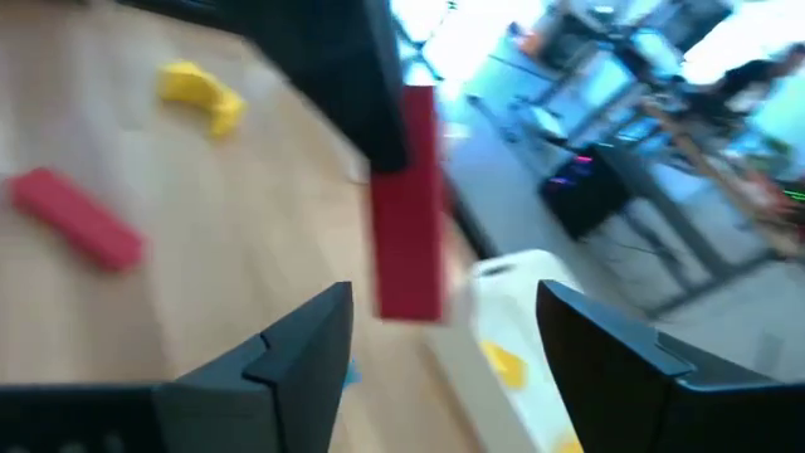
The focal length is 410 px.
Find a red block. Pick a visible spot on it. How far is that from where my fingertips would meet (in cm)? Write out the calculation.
Where the fingertips would meet: at (450, 297), depth: about 10.9 cm
Red block: at (45, 195), depth: about 23.8 cm
Forward = object depth - fingertip depth = 23.8 - 10.9 = 12.9 cm
Right of the fingertips: about -22.6 cm
Down from the fingertips: about -3.7 cm
Total distance = sqrt(forward^2 + right^2 + down^2) = sqrt(12.9^2 + (-22.6)^2 + (-3.7)^2) = 26.3 cm
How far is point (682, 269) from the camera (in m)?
2.669
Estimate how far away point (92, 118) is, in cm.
30.0
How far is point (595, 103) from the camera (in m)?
3.289
